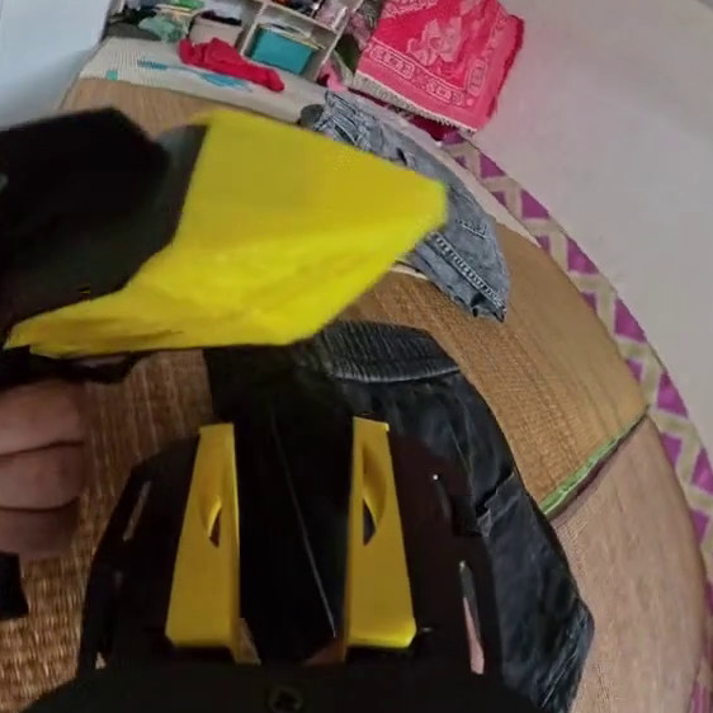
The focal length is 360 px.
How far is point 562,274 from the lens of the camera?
1824mm

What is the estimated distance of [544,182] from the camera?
1.992 m

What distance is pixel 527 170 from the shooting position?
206.6 cm

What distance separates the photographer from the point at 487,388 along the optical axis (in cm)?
60.4

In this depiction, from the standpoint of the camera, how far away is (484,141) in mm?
2250

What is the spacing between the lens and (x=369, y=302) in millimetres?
552

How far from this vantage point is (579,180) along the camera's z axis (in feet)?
6.033
